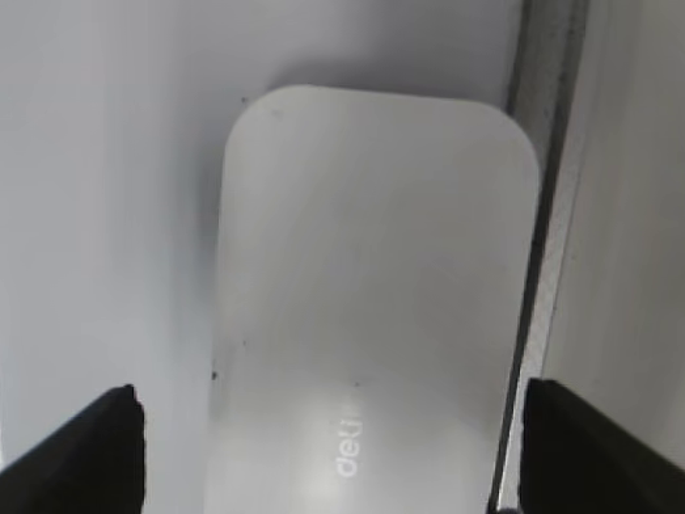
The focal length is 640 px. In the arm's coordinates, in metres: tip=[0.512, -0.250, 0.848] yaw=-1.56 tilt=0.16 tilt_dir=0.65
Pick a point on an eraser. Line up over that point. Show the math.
Eraser: pixel (366, 380)
Spot straight below the gripper: (336, 382)
Error right in the image ≈ 0.006 m
Error up in the image ≈ 0.000 m
Image right, in the arm's axes = (cos(yaw), sin(yaw)) = (cos(-1.56), sin(-1.56)) = (0.011, -1.000)
Image up, in the arm's axes = (-sin(yaw), cos(yaw)) = (1.000, 0.011)
Move = error right · image right + error up · image up = 0.006 · (0.011, -1.000) + 0.000 · (1.000, 0.011) = (0.000, -0.006) m
Target = tip + move = (0.512, -0.250) + (0.000, -0.006) = (0.512, -0.256) m
Distance to move = √(0.000² + (-0.006)²) = 0.006 m
Lined up already (within 0.02 m)? 0.006 < 0.02, so yes
